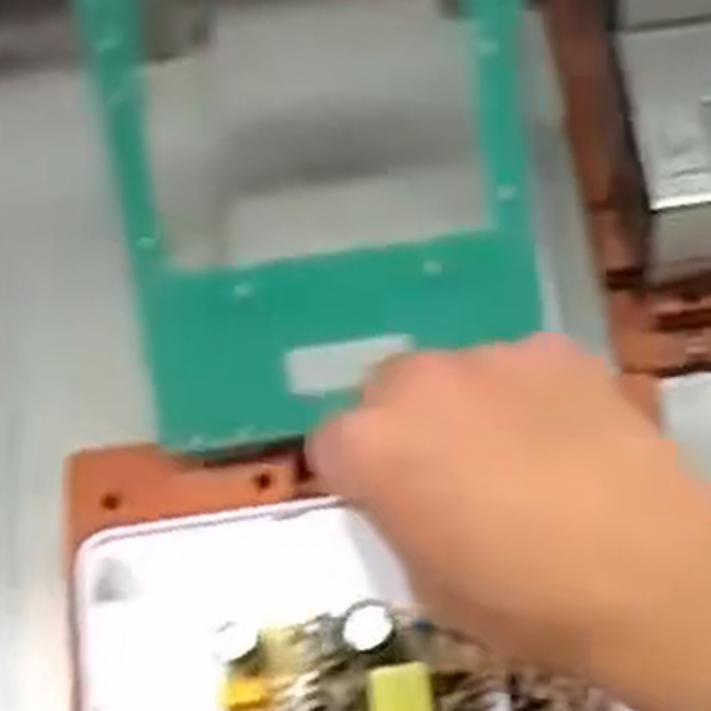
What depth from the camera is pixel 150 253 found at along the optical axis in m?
0.464

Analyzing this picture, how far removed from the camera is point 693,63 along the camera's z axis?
0.518 meters

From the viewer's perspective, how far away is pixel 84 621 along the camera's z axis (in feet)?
1.523

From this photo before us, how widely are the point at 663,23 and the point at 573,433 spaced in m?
0.213

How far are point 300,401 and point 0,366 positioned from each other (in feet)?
0.548

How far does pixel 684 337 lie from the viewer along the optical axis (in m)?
0.546

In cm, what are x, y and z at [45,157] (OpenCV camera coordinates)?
(-12.6, -8.0, 62.3)

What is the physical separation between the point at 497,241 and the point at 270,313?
2.96 inches

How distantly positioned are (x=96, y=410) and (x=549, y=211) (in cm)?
19.4

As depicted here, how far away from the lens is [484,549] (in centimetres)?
37.2

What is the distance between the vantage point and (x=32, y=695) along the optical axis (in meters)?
0.530

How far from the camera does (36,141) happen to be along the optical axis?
0.623 m

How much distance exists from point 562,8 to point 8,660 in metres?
0.334

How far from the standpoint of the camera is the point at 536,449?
0.363m

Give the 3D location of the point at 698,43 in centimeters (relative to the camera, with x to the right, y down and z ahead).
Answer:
(12.2, -11.1, 52.0)

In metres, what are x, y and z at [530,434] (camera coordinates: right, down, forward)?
(0.044, 0.020, 0.365)

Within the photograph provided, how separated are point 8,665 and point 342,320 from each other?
182 millimetres

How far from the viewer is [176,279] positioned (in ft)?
1.517
